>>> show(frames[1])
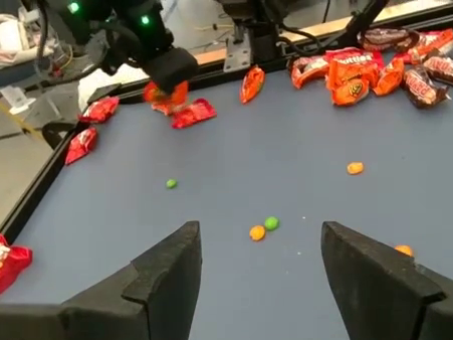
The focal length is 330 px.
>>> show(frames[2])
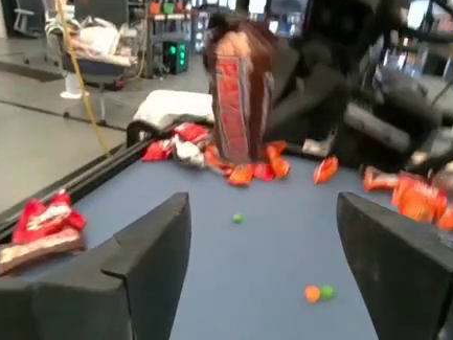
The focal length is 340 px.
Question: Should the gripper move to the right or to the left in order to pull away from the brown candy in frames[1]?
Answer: left

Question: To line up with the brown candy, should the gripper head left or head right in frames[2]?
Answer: left

